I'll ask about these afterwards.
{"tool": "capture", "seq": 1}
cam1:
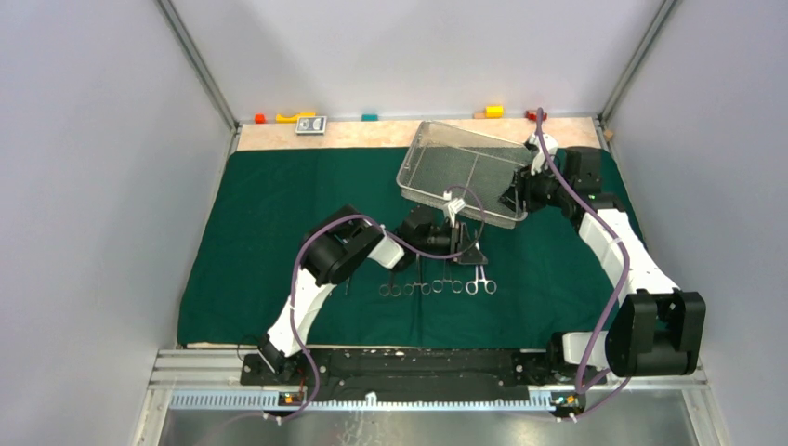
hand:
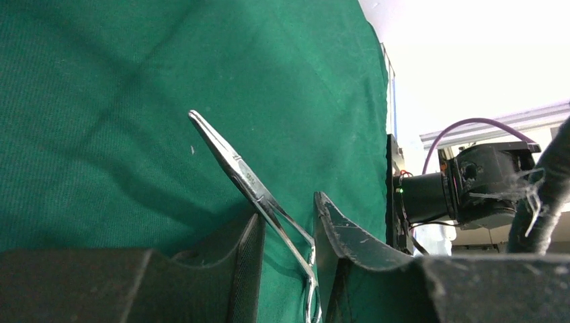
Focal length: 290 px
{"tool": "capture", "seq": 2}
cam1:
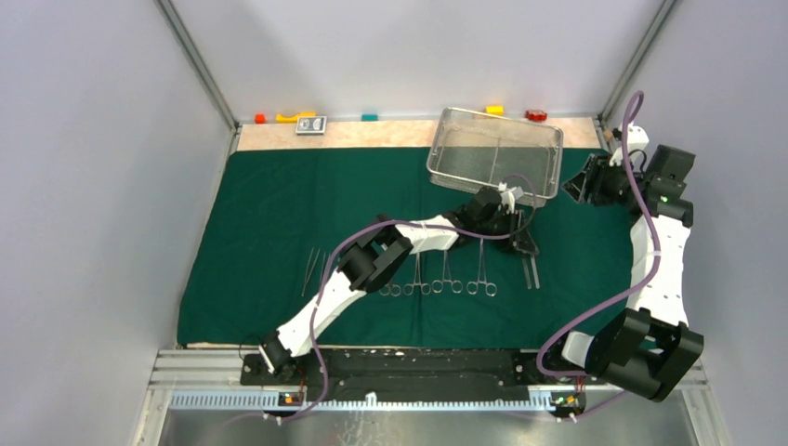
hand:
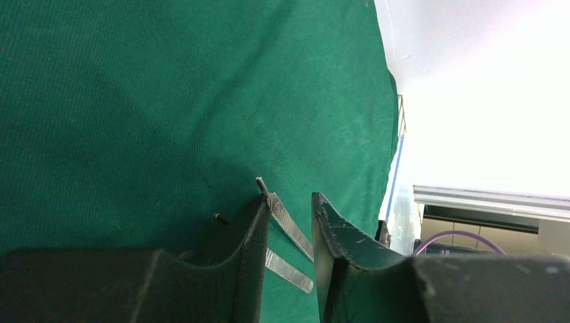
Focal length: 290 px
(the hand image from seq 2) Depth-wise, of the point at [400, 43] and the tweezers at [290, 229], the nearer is the tweezers at [290, 229].
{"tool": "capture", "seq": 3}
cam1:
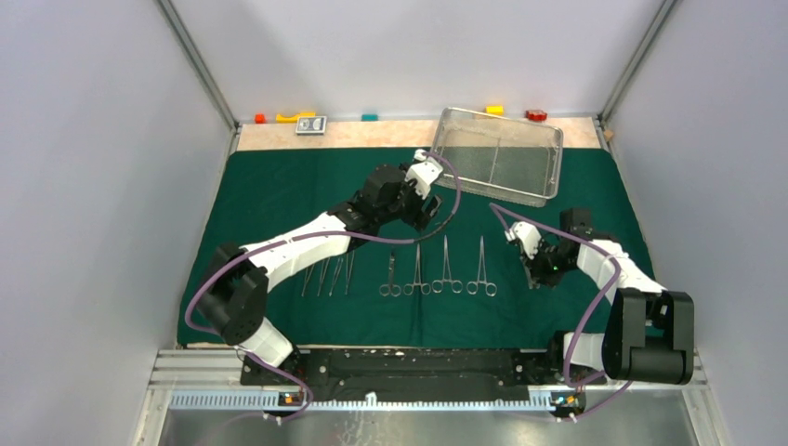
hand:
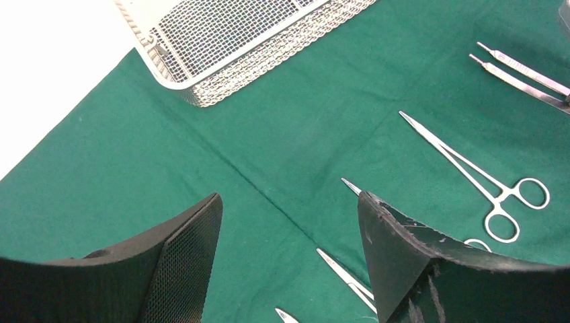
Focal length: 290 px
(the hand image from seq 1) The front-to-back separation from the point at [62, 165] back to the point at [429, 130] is 63.5 centimetres.
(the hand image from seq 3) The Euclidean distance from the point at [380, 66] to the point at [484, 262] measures 29.9 centimetres.
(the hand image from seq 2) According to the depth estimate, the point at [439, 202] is 66.3 centimetres from the camera.
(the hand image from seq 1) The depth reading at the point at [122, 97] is 10.4 centimetres.
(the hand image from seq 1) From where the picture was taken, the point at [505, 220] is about 30.4 centimetres away.
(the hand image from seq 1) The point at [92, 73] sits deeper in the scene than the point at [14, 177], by 2.1 centimetres.
